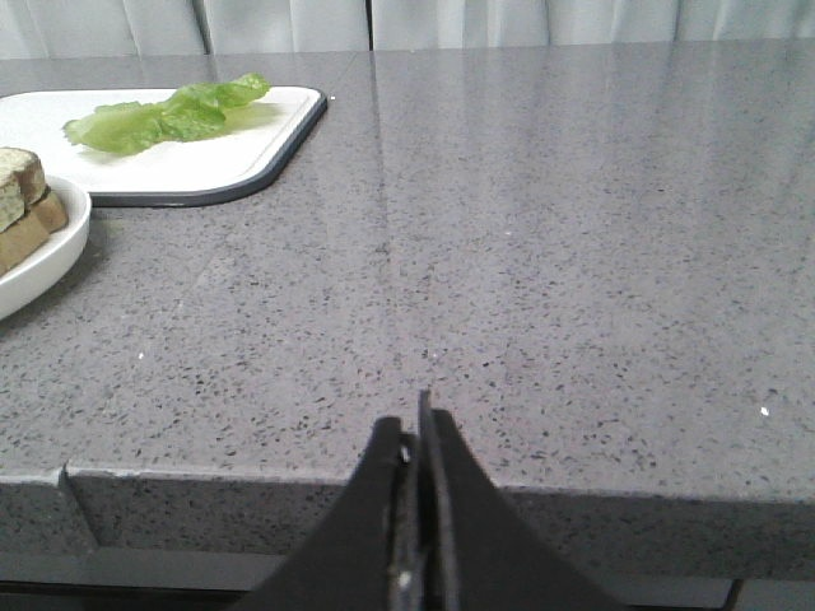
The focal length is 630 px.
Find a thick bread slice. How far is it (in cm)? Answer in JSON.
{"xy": [49, 209], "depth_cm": 33.7}
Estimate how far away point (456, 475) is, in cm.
8.9
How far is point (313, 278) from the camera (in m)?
0.29
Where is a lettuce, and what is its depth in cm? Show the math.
Position in the image: (125, 127)
Endpoints: (69, 139), (259, 97)
Apparent span = sqrt((259 - 69)**2 + (139 - 97)**2) = 195 px
Actual span ~ 14.0 cm
Distance from the camera = focal length * actual span / apparent span = 630 * 14.0 / 195 = 45.2 cm
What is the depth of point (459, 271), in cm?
29.5
